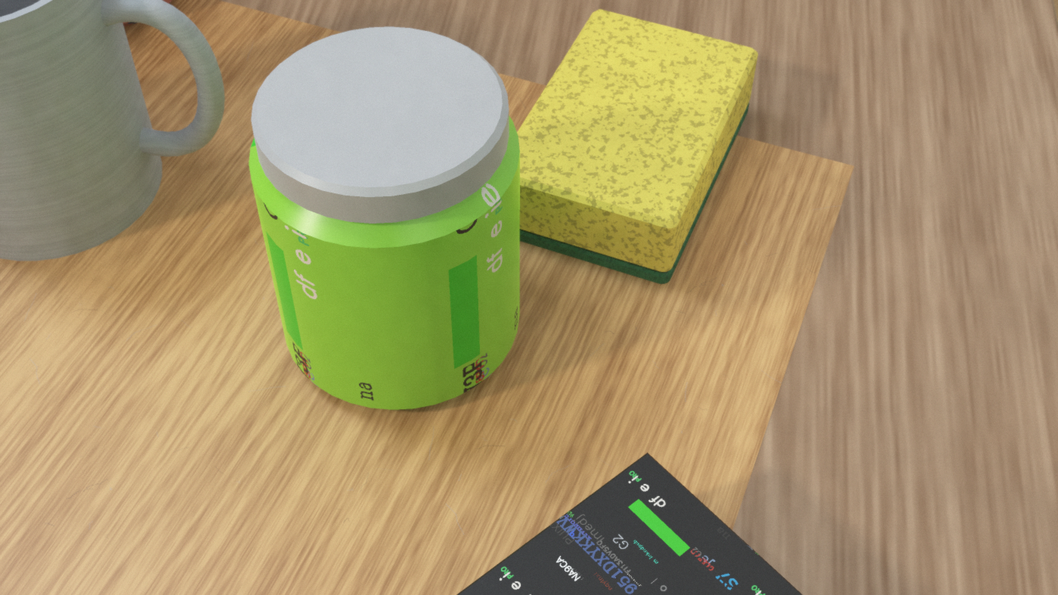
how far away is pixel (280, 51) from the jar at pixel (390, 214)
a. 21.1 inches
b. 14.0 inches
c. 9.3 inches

c

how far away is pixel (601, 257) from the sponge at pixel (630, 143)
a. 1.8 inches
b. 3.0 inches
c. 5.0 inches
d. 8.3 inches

a

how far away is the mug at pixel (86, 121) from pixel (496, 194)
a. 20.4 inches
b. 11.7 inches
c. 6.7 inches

c

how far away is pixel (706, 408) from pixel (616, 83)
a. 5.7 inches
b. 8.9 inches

a

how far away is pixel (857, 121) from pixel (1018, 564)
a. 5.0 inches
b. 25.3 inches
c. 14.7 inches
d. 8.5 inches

d

